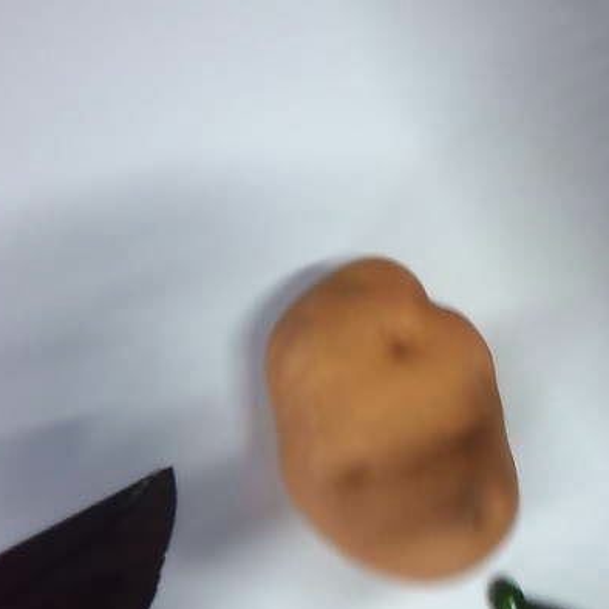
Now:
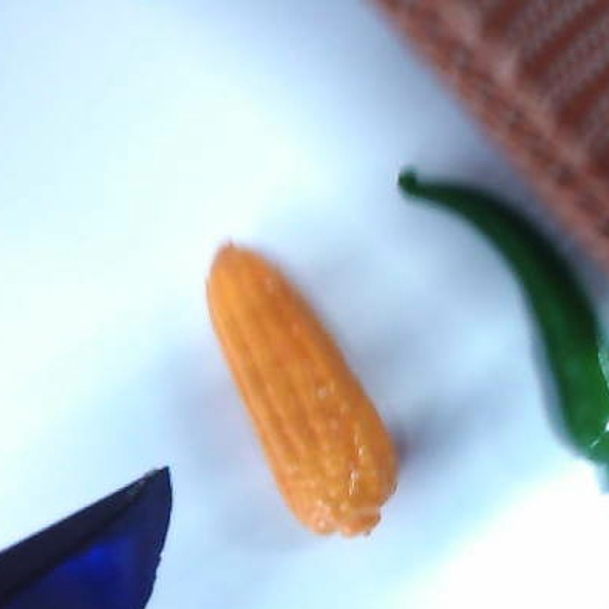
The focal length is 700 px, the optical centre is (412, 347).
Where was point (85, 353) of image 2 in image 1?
out of view
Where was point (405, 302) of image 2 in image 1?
out of view
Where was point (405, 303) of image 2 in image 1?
out of view
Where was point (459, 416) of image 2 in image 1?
out of view
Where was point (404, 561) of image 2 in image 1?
out of view
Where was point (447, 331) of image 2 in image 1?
out of view
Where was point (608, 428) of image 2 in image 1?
out of view
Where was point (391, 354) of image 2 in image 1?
out of view
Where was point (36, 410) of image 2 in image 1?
out of view
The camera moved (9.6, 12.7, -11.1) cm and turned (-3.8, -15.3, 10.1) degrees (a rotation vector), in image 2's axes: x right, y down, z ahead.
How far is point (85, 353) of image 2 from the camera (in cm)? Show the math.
In image 1: out of view, so can't triangulate
Depth ≈ 32.9 cm
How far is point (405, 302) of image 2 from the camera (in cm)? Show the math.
In image 1: out of view, so can't triangulate
Depth ≈ 32.3 cm
